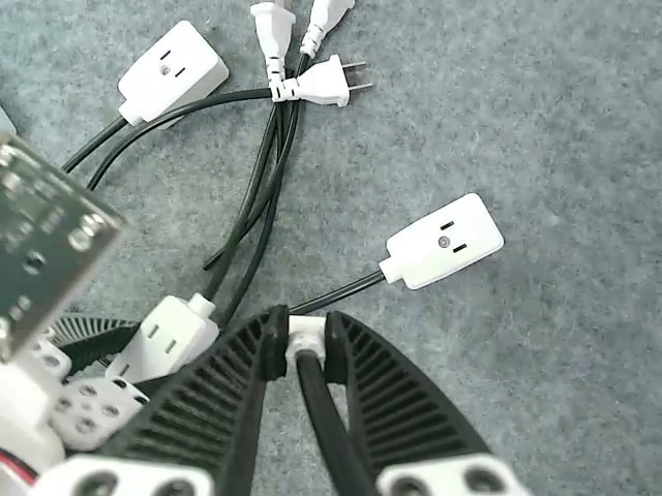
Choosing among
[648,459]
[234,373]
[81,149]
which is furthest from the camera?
[81,149]

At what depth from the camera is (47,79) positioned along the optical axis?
27.7 centimetres

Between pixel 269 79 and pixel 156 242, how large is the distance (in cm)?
10.6

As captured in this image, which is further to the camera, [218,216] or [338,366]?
[218,216]

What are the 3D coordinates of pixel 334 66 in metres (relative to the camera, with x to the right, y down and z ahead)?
(0.004, -0.091, 0.243)

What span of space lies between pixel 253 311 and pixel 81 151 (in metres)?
0.13

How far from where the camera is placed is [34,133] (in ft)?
0.89

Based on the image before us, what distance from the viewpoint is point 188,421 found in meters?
0.09

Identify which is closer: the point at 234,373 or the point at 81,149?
the point at 234,373

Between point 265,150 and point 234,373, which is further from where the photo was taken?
point 265,150

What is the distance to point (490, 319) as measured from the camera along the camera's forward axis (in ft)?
0.78

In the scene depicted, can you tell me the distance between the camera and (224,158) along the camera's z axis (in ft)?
0.85

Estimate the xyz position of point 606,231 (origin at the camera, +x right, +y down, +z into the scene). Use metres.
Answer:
(0.142, -0.006, 0.239)

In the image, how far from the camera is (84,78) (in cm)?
27.6

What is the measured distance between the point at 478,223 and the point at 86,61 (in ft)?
0.79

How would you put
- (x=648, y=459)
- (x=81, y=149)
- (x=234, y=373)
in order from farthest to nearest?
(x=81, y=149) > (x=648, y=459) > (x=234, y=373)

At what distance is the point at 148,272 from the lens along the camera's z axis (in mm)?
250

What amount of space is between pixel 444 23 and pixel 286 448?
9.50 inches

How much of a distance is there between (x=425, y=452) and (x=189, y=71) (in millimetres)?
218

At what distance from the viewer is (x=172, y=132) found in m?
0.27

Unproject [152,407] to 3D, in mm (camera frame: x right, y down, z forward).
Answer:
(-33, 32, 91)

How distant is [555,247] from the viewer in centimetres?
24.0

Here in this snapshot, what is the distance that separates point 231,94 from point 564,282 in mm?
198
